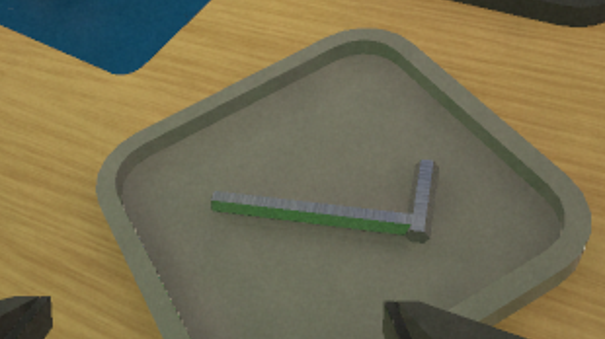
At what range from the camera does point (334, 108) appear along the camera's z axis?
0.29 m

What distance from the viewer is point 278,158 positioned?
0.903 ft

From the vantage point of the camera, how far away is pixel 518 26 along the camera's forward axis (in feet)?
1.02

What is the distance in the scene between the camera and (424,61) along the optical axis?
28.8 centimetres

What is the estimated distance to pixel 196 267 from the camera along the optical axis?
248 millimetres

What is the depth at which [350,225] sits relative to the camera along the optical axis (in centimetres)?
24.6

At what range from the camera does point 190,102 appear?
1.004 ft

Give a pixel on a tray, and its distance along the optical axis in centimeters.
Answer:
(317,285), 23.8 centimeters

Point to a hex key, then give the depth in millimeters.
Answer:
[346, 215], 245 millimeters

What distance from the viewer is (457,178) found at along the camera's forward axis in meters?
0.26
